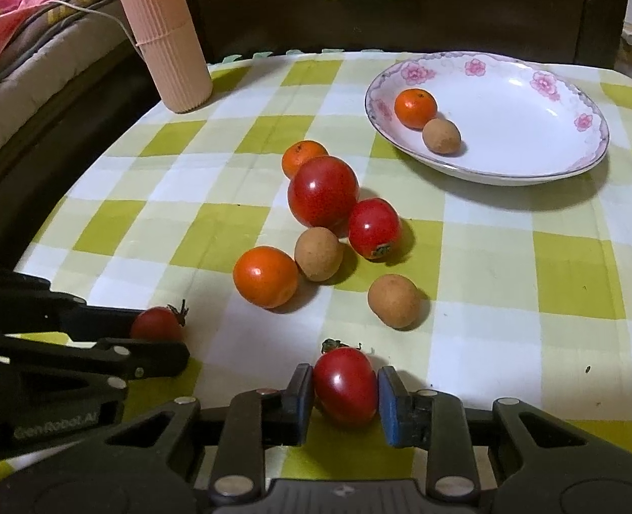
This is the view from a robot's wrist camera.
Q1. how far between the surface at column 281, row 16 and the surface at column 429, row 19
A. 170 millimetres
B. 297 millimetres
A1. A. 170 millimetres

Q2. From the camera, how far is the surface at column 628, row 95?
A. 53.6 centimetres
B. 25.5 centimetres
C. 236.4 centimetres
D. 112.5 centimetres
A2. B. 25.5 centimetres

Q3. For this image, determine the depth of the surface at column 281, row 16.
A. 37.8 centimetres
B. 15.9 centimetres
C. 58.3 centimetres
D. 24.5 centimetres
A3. A. 37.8 centimetres

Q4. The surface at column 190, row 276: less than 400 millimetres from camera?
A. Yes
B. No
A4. A. Yes

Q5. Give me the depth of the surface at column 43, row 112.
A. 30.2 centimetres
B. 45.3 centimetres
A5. A. 30.2 centimetres

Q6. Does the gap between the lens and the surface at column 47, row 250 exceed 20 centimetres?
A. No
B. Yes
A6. B. Yes

